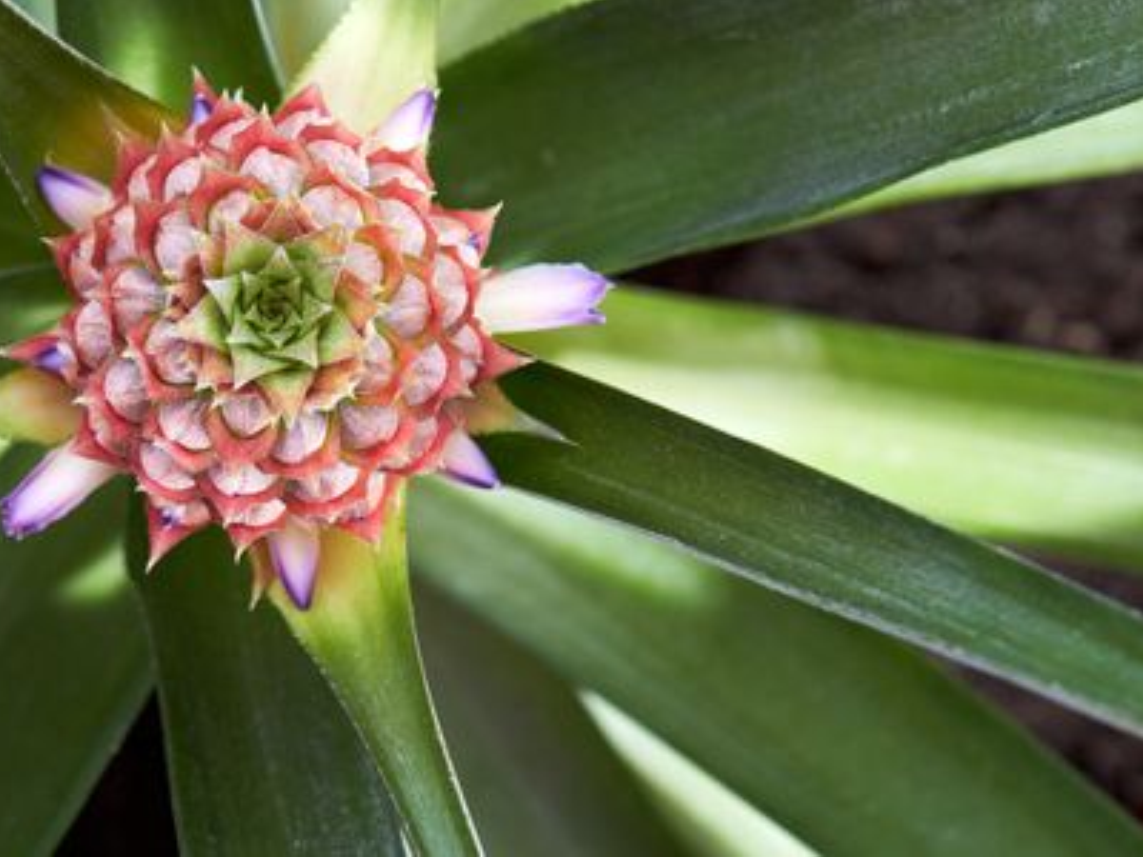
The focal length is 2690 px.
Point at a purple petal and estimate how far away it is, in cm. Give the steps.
Pixel: (541, 298)
Opposite edges: (478, 304), (607, 289)
Apparent size = √((607 - 478)² + (304 - 289)²) = 130 px
Actual size ≈ 1.9 cm
Distance from the camera = focal length · actual size / apparent size = 2690 · 1.9 / 130 = 39.3 cm
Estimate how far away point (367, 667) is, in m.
0.39
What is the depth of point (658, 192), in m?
0.45
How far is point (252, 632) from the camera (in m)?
0.44
